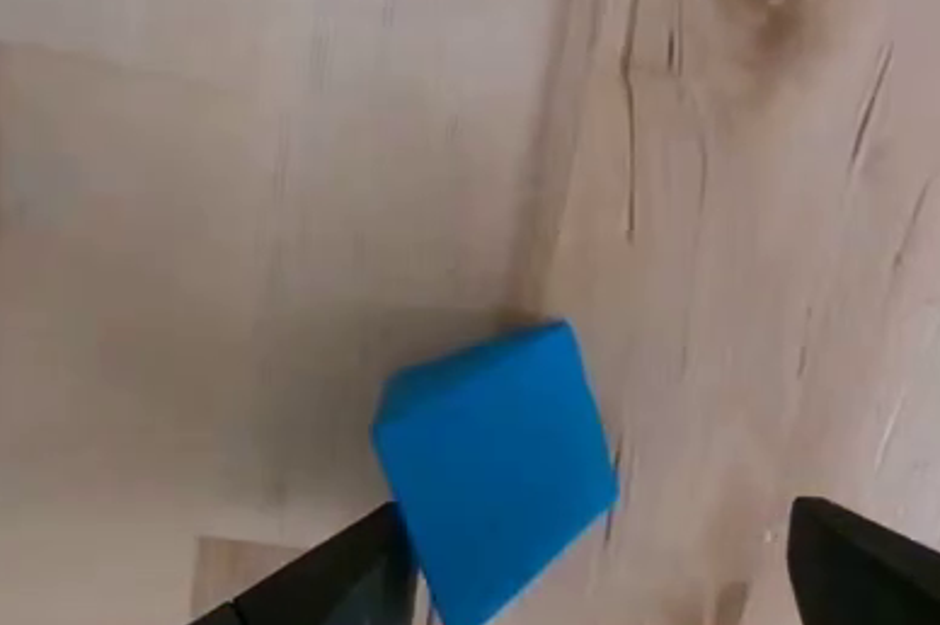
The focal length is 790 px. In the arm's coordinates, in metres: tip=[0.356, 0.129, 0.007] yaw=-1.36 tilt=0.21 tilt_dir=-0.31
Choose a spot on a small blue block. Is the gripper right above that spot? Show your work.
Small blue block: pixel (488, 429)
Where the gripper would land: (608, 520)
Error right in the image ≈ -0.017 m
Error up in the image ≈ 0.016 m
Image right, in the arm's axes = (cos(yaw), sin(yaw)) = (cos(-1.36), sin(-1.36)) = (0.209, -0.978)
Image up, in the arm's axes = (-sin(yaw), cos(yaw)) = (0.978, 0.209)
Move = error right * image right + error up * image up = -0.017 * (0.209, -0.978) + 0.016 * (0.978, 0.209) = (0.012, 0.020) m
Goal = tip + move = (0.356, 0.129) + (0.012, 0.020) = (0.368, 0.149) m
Length of the move = sqrt(0.012^2 + 0.020^2) = 0.023 m
Lined up (within 0.02 m)? 0.023 >= 0.02, so no
